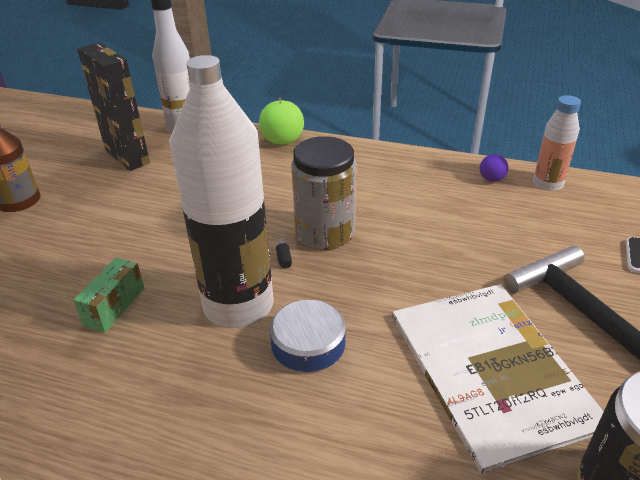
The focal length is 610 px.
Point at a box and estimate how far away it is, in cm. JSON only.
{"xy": [109, 294], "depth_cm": 71.2}
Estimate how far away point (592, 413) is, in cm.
61.2
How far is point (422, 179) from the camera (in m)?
0.96
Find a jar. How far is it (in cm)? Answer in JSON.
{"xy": [324, 192], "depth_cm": 76.5}
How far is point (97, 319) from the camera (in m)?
0.71
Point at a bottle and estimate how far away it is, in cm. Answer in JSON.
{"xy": [558, 145], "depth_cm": 88.1}
